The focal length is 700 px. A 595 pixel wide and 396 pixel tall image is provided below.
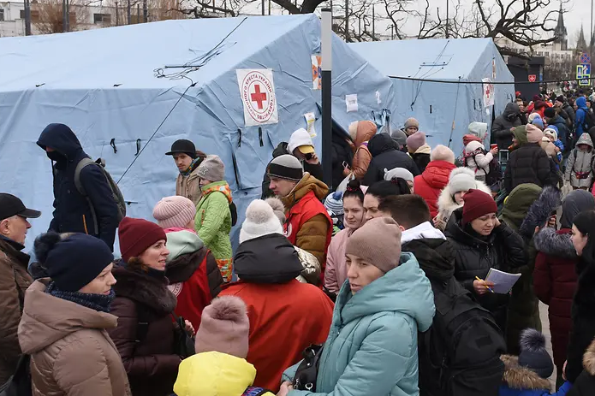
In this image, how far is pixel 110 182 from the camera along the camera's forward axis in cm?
595

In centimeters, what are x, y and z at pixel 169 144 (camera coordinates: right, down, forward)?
(-160, -67, 878)

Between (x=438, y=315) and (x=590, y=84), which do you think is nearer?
(x=438, y=315)

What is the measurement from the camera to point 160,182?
29.2 feet

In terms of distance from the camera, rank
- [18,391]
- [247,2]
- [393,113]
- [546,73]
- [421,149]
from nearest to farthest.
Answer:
[18,391], [421,149], [393,113], [247,2], [546,73]

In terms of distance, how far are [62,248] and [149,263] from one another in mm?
674

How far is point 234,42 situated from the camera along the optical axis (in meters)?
10.0

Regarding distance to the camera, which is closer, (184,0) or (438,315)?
(438,315)

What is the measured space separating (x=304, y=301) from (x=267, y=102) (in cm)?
638

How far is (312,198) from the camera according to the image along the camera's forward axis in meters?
5.63

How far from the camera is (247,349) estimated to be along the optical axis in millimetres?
3073

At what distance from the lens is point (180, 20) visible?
38.0 feet

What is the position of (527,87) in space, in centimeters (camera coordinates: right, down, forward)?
(1050, -504, 3133)

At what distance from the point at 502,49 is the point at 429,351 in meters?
37.4

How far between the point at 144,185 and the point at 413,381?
661cm

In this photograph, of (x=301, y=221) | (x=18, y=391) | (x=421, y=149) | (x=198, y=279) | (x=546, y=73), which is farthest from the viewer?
(x=546, y=73)

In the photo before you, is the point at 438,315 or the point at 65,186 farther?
the point at 65,186

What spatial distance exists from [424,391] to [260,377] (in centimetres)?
83

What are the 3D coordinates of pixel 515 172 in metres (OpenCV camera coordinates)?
(2.79, -0.33, 8.81)

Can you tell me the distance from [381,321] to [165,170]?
651 centimetres

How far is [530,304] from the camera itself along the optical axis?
5342 mm

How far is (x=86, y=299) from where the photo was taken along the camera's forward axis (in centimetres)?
300

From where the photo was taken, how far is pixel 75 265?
2.98 m
